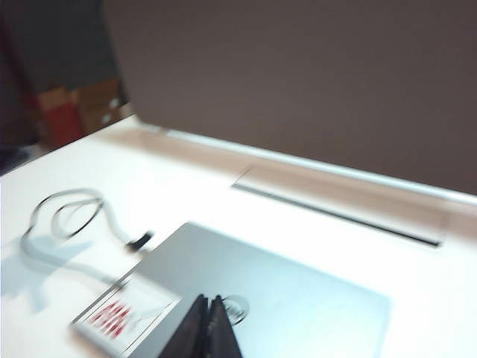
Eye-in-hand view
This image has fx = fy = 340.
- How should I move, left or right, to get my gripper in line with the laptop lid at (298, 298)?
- Hmm, right.
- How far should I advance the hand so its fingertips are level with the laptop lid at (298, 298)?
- 219 mm more.
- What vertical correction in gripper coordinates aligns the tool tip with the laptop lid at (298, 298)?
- Move the gripper 265 mm down.
